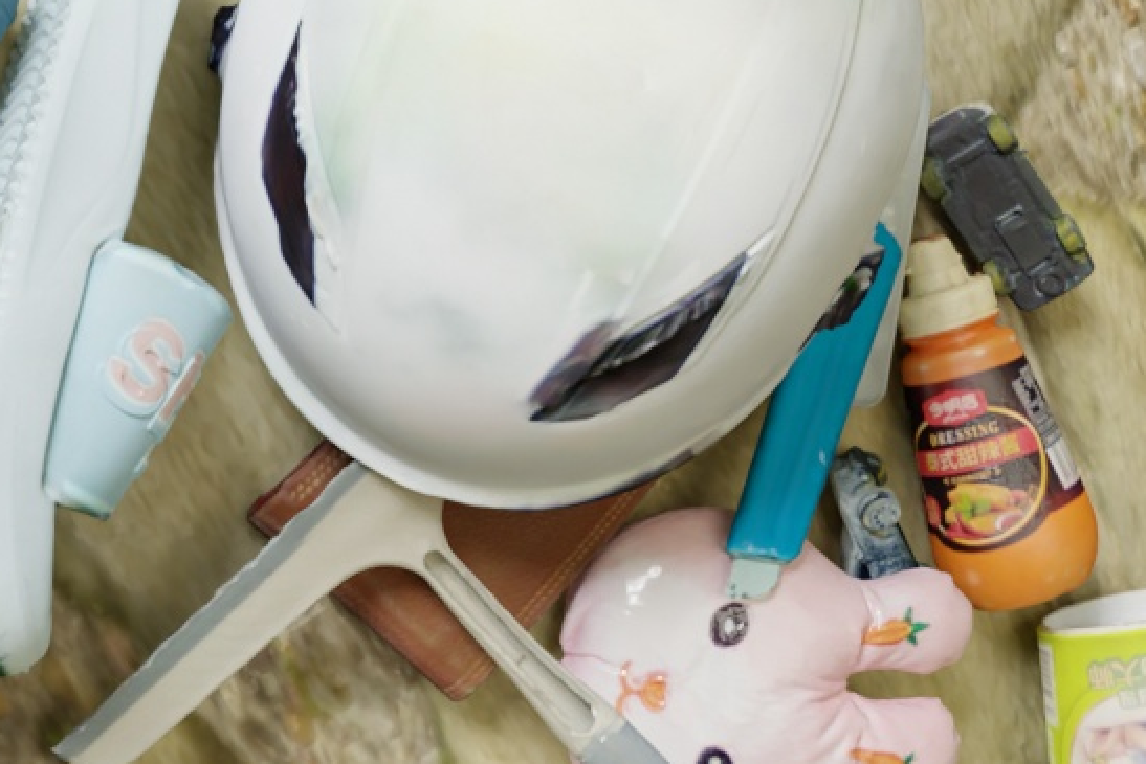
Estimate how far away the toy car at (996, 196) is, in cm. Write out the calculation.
Opposite edges: (933, 119), (1058, 297)
Real size across the line of sight ≈ 8.8 cm
Apparent size = sqrt((1058 - 933)^2 + (297 - 119)^2) = 218 px
Focal length ≈ 1920 px
Distance = focal length * real size / apparent size = 1920 * 8.8 / 218 = 77.5 cm
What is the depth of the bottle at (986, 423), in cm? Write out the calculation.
Opposite edges: (946, 236), (1017, 610)
Real size across the line of sight ≈ 15.2 cm
Apparent size = sqrt((1017 - 946)^2 + (610 - 236)^2) = 381 px
Distance = focal length * real size / apparent size = 1920 * 15.2 / 381 = 76.6 cm
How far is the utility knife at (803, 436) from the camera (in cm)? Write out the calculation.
Opposite edges: (877, 226), (744, 600)
Real size across the line of sight ≈ 14.5 cm
Apparent size = sqrt((877 - 744)^2 + (600 - 226)^2) = 397 px
Distance = focal length * real size / apparent size = 1920 * 14.5 / 397 = 70.1 cm
